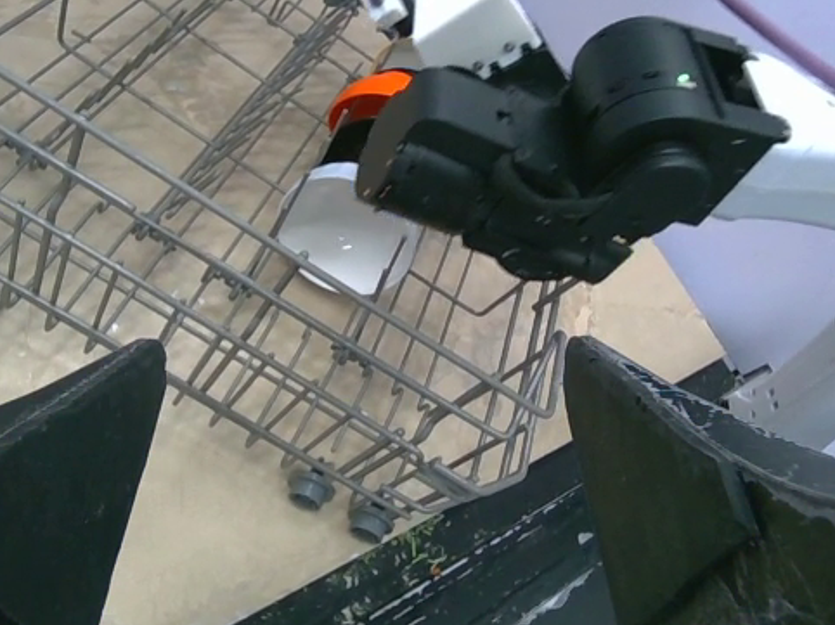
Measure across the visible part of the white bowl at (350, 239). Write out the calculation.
True span ≈ 11.6 cm
Edge pixels: (299, 184), (397, 282)
Span in pixels = √((397 − 299)² + (282 − 184)²) = 139 px
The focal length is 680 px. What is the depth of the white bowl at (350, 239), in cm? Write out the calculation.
Distance from the camera = focal length × true span / span in pixels = 680 × 11.6 / 139 = 56.7 cm
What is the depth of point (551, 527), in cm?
58.8
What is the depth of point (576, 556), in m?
0.581
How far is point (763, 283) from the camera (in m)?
0.842
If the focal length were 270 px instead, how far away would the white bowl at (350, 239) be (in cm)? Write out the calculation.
Distance from the camera = focal length × true span / span in pixels = 270 × 11.6 / 139 = 22.5 cm
